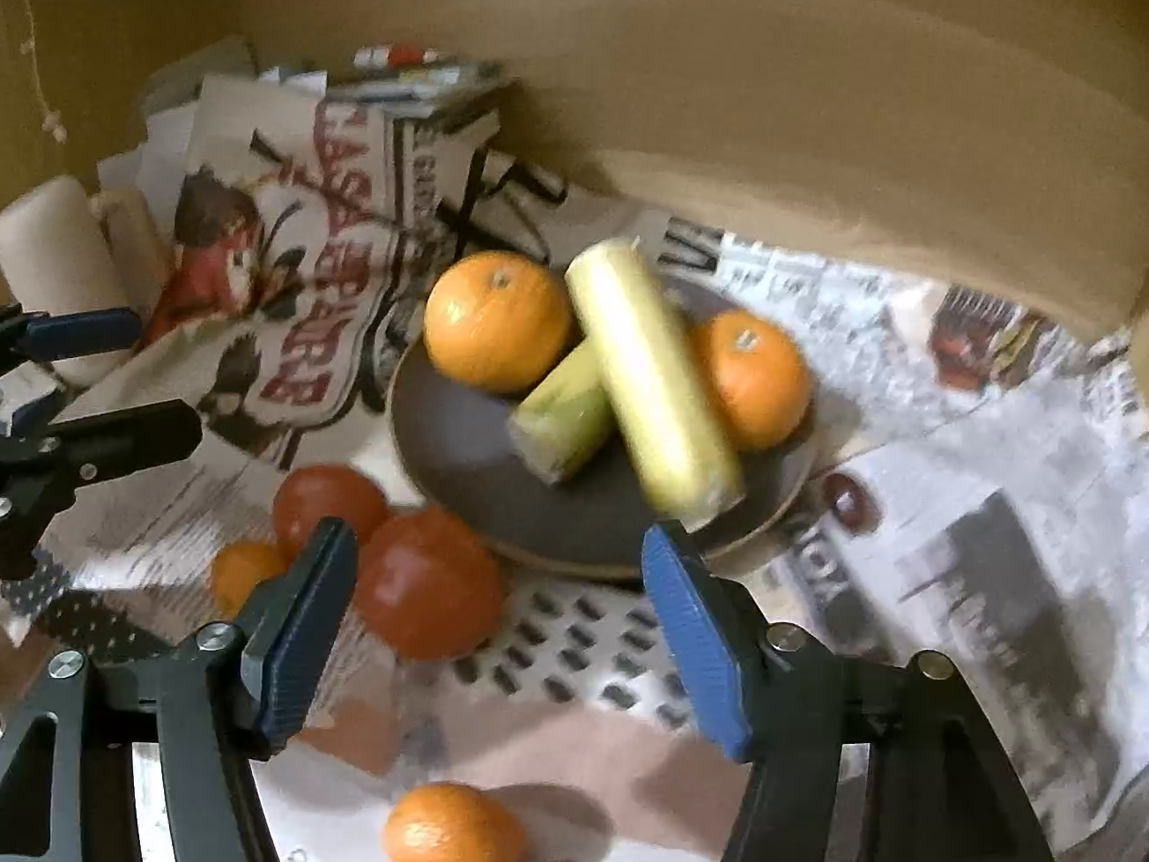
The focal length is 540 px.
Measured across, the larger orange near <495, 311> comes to 6.5 cm.
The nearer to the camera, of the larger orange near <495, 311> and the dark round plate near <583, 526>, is the dark round plate.
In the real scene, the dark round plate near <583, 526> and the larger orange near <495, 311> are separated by 9.6 cm, point to point.
